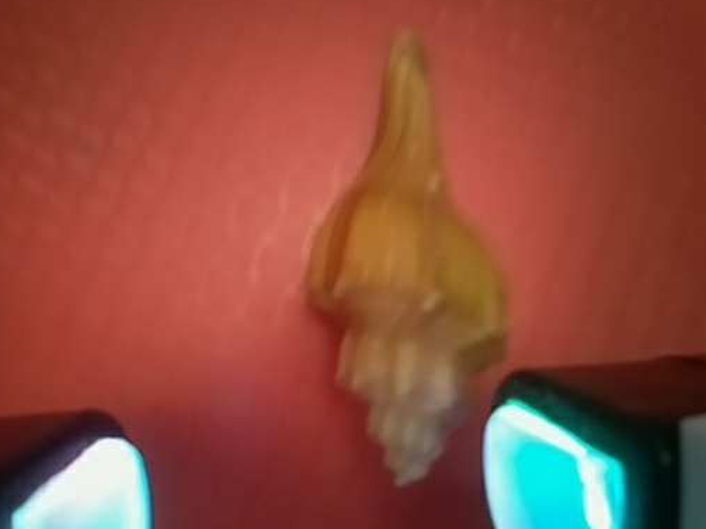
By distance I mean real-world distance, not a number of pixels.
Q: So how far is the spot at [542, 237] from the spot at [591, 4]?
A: Approx. 5.7 cm
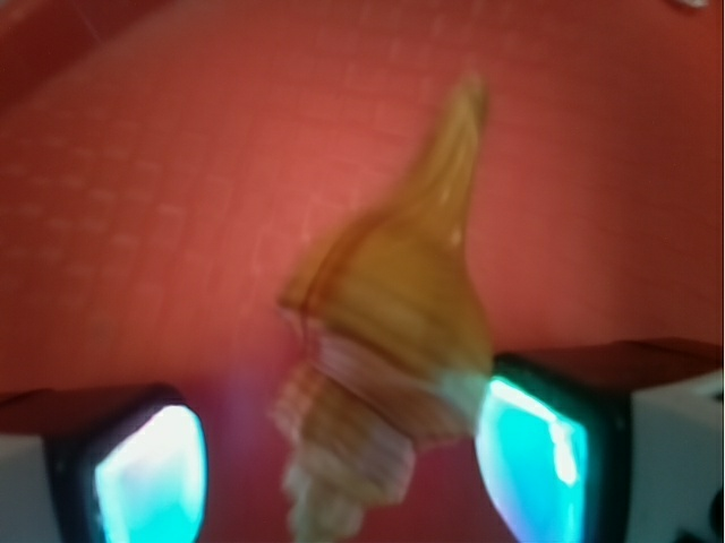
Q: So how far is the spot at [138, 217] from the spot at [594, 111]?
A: Approx. 12.0 cm
